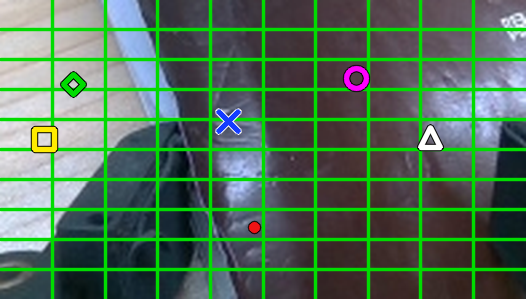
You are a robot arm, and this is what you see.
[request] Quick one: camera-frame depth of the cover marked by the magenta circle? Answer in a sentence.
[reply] The cover marked by the magenta circle sits 10.5 cm from the camera.
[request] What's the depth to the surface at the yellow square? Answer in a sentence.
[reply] The camera's distance to the surface at the yellow square comes out to 11.8 cm.
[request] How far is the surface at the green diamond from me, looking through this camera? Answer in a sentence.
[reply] From where the picture was taken, the surface at the green diamond is about 12.3 cm away.
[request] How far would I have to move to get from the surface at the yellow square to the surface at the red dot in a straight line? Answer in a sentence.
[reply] As the crow flies, the surface at the yellow square to the surface at the red dot is 5.2 cm.
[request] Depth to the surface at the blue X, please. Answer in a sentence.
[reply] From where the picture was taken, the surface at the blue X is about 9.9 cm away.
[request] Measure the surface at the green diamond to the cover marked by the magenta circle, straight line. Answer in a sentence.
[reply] The 3D distance between the surface at the green diamond and the cover marked by the magenta circle comes to 6.0 cm.
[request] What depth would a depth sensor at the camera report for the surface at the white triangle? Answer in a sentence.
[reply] In camera coordinates, the surface at the white triangle has a depth of 10.1 cm.
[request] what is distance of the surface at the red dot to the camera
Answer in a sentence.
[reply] In camera coordinates, the surface at the red dot has a depth of 9.3 cm.
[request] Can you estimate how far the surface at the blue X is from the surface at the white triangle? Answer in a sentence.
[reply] The estimated distance from the surface at the blue X to the surface at the white triangle is 3.6 cm.
